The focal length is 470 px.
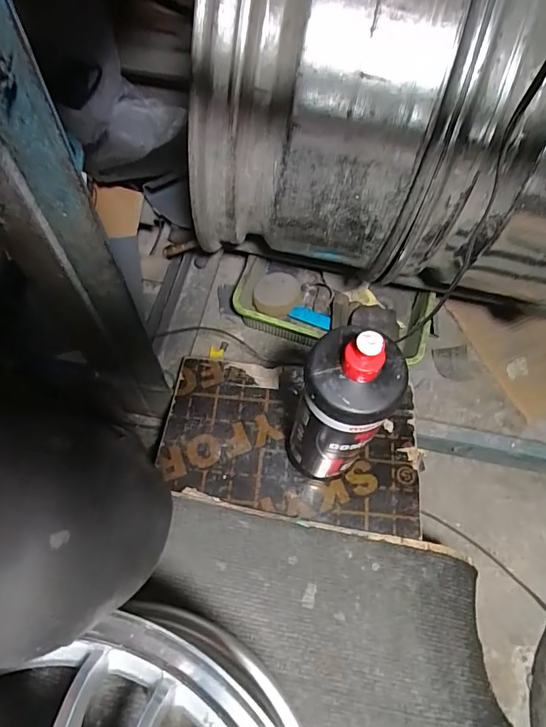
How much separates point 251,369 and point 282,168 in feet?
0.852

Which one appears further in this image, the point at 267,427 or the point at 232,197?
the point at 267,427

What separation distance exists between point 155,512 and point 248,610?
279mm

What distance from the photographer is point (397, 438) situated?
58.6 centimetres

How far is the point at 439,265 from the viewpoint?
58.0cm

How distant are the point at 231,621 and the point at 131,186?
652 mm

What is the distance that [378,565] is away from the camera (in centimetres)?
50.8

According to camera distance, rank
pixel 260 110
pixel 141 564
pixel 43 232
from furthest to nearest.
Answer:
pixel 260 110, pixel 43 232, pixel 141 564

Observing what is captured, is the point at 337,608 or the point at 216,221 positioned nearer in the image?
the point at 337,608

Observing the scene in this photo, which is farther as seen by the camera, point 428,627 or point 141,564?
point 428,627

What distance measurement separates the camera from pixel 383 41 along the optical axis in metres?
0.389

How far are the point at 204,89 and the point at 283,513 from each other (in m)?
0.437

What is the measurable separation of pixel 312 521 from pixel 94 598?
338mm

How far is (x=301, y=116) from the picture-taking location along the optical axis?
0.439 m

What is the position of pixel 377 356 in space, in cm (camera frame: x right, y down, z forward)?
(7.3, -0.5, 33.0)

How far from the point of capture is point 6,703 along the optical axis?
0.455 metres

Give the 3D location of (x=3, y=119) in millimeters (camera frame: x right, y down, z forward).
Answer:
(-150, -136, 262)

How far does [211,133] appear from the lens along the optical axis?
0.432 m

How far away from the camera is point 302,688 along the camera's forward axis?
1.500 ft

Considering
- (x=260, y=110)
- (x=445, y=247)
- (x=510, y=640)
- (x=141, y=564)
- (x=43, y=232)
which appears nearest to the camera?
(x=141, y=564)

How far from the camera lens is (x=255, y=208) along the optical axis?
525 mm

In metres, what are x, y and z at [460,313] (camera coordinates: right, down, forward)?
(0.344, -0.091, 0.862)

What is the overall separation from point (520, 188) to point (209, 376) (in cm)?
39.9
